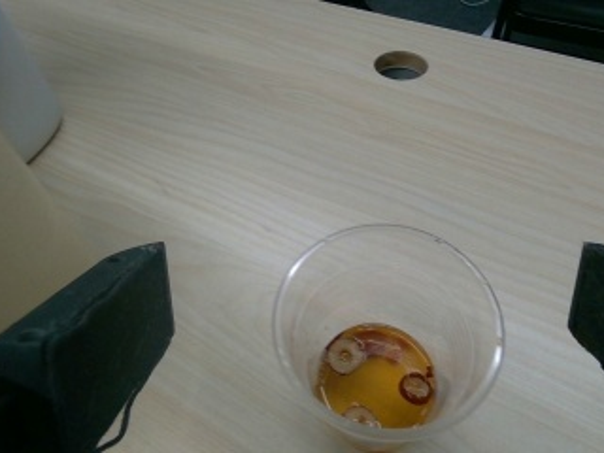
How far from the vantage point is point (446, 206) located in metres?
0.27

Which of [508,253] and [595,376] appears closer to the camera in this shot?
[595,376]

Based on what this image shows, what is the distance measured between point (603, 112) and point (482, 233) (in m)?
0.17

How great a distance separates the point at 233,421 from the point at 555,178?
0.847 feet

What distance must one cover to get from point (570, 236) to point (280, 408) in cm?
20.2

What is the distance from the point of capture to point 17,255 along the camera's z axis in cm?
15.3

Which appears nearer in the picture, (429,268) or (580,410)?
(429,268)

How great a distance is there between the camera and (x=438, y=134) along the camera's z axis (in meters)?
0.31

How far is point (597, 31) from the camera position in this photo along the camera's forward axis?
0.82m

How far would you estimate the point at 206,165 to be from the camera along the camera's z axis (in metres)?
0.31

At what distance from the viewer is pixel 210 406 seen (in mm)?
205

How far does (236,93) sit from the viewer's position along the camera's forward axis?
0.36 m

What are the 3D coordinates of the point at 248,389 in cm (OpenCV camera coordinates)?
(-2.7, 8.2, 20.8)

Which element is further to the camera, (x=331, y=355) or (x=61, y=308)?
(x=331, y=355)

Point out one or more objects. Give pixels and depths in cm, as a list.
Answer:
- cup (389, 331): 19.0 cm

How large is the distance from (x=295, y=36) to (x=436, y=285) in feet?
1.13

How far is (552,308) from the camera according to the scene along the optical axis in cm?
21.8

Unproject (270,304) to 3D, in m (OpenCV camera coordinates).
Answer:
(-0.017, 0.045, 0.236)
